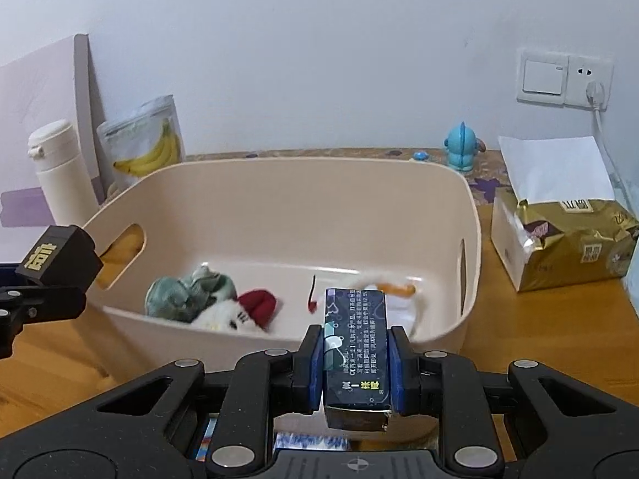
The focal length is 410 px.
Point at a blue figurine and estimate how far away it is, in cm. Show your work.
Location: (463, 147)
Endpoints: (445, 137), (475, 155)
Span in the image = sqrt((475 - 445)**2 + (155 - 137)**2) = 35 px
Physical span ~ 5.1 cm
Distance = focal length * physical span / span in the image = 410 * 5.1 / 35 = 59.7 cm
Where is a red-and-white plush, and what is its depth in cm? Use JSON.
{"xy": [245, 312], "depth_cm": 31.2}
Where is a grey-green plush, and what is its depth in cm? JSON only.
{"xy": [190, 290], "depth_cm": 31.1}
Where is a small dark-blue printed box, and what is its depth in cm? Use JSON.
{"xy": [357, 345], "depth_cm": 12.1}
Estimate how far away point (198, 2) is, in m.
0.574
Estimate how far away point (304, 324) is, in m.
0.346
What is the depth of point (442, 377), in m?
0.089
